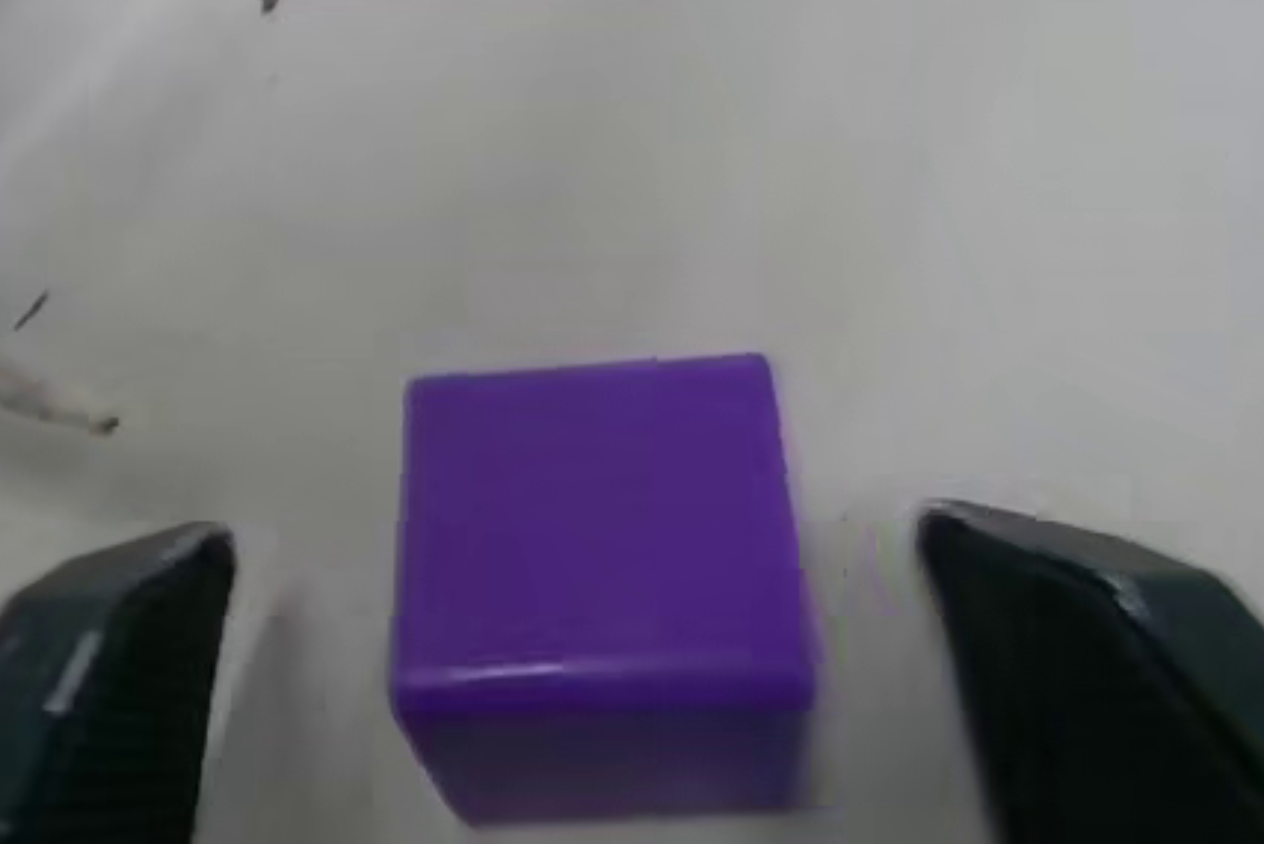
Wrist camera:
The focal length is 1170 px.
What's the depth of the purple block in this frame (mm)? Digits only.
83
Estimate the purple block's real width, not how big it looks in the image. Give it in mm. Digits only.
29
